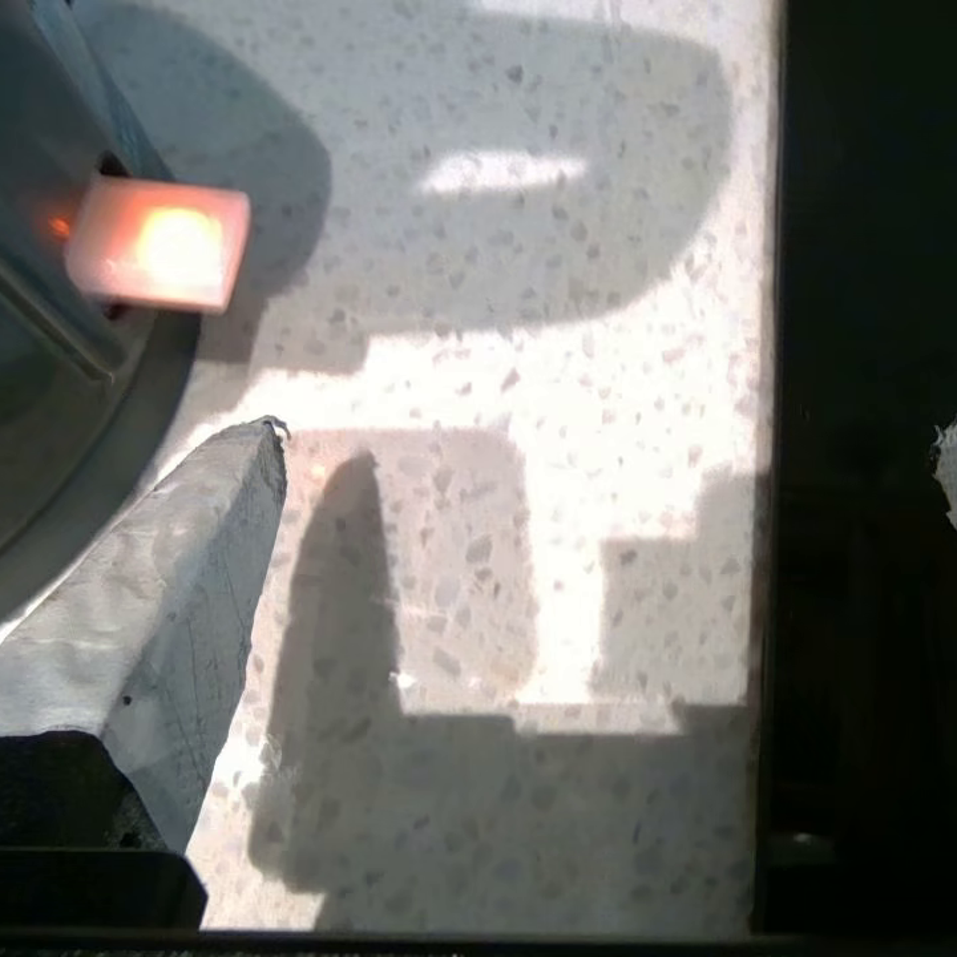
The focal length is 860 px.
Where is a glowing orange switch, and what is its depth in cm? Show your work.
Pixel: (160, 246)
Edges: (68, 233), (242, 256)
Size in the image = √((242 − 68)² + (256 − 233)²) = 176 px
True size ≈ 2.5 cm
Depth = focal length × true size ÷ size in the image = 860 × 2.5 ÷ 176 = 12.2 cm
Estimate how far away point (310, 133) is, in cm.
18.8
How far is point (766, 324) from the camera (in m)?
0.17
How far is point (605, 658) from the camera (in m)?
0.14
